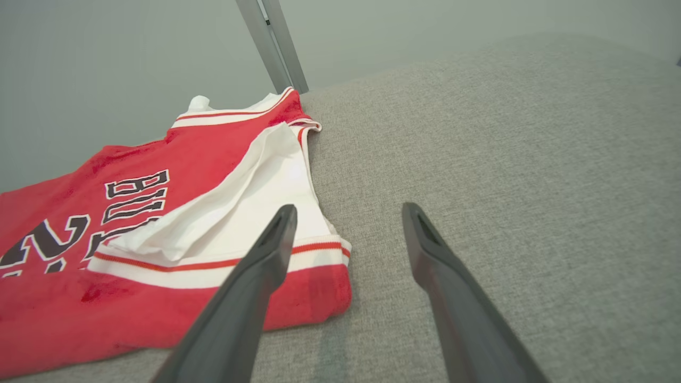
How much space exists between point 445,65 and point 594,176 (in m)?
0.20

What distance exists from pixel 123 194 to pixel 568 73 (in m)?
0.42

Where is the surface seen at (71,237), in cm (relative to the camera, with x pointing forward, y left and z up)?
(21.0, 22.5, -3.9)

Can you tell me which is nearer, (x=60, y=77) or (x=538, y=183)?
(x=538, y=183)

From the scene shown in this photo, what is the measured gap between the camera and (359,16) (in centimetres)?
52.4

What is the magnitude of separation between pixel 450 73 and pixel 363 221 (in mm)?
208

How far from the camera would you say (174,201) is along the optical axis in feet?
0.69

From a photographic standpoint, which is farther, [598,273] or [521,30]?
[521,30]

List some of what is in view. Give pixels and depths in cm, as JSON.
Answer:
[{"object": "garment", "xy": [133, 213], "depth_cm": 21.2}, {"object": "metal post", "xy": [271, 42], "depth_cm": 54.3}]

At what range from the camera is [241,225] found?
16.9 centimetres

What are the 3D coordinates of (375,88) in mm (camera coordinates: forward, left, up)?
(290, -40, 114)

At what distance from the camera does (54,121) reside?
0.60 metres

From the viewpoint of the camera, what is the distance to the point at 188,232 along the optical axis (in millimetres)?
164

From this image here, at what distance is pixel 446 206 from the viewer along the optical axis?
0.15m

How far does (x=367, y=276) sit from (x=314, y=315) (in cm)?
3.3

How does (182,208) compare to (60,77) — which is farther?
(60,77)

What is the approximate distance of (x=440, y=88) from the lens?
25.4 cm

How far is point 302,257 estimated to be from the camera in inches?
5.15
